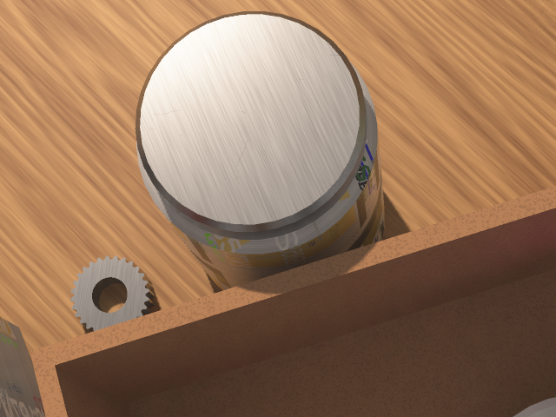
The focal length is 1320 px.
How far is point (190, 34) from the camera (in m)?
0.441
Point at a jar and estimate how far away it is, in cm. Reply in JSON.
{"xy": [261, 147], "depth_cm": 42.9}
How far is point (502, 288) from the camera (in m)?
0.549
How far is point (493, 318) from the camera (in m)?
0.547
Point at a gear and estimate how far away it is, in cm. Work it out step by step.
Pixel: (107, 277)
Edges: (72, 302), (148, 278)
Apparent size = √((148 − 72)² + (302 − 278)²) = 80 px
Actual size ≈ 3.3 cm
Depth = focal length × actual size ÷ apparent size = 1320 × 3.3 ÷ 80 = 54.5 cm
